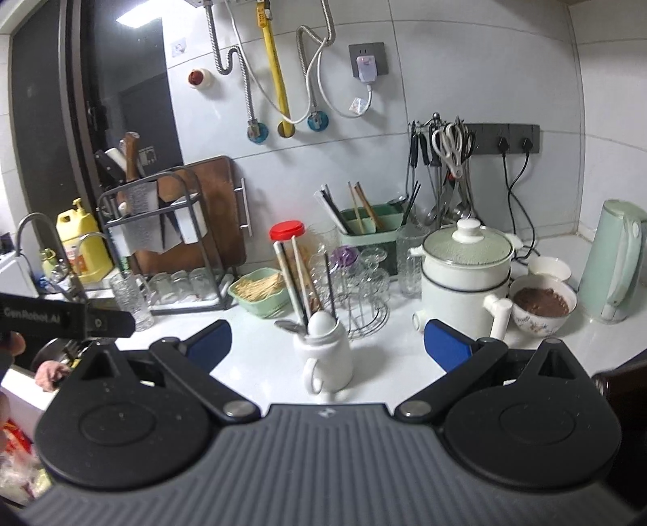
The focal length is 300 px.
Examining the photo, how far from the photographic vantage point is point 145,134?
78.5 cm

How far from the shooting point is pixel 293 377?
1.659 ft

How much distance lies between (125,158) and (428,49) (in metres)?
0.794

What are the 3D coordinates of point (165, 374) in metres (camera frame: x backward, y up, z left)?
(-0.068, -0.033, 0.045)

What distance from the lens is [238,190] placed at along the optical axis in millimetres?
728

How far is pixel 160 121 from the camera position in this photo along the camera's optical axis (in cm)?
75.9

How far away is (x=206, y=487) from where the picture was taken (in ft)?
0.107

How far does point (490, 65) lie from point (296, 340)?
2.569ft

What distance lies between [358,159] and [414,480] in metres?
0.729

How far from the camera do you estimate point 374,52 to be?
0.576 metres

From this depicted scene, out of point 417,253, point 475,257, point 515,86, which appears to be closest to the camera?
point 475,257

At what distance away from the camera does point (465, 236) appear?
1.503 ft

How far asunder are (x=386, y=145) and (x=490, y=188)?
31.7cm

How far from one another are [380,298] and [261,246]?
387 millimetres

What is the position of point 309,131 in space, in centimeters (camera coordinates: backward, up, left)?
(-68.5, 29.8, 4.4)

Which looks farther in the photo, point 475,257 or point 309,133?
point 309,133

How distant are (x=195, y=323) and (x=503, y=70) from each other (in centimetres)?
103.8

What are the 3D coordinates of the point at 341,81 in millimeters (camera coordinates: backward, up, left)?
(-624, 408, -34)

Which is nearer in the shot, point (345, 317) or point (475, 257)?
point (475, 257)

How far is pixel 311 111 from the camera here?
648mm

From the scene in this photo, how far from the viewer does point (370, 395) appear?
1.456ft

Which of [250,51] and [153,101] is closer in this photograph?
[250,51]

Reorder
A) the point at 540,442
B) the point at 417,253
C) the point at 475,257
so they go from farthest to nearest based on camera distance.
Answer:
1. the point at 417,253
2. the point at 475,257
3. the point at 540,442
